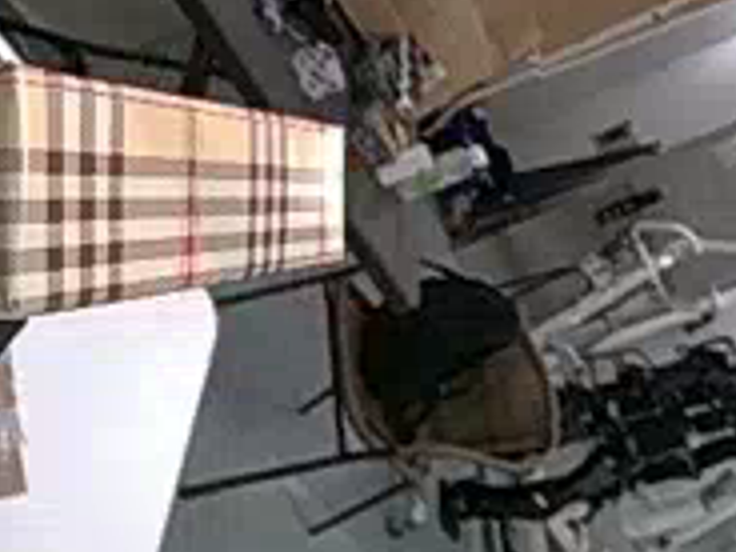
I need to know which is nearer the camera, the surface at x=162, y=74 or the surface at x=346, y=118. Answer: surface at x=346, y=118
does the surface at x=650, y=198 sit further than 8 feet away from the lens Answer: Yes
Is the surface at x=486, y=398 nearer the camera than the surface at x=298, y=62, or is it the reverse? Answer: surface at x=298, y=62
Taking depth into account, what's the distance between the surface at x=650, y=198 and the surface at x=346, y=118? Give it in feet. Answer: 11.3
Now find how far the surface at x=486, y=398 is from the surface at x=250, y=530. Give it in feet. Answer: 2.3
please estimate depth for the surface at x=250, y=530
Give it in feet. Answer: 7.5
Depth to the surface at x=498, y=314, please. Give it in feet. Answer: 6.8
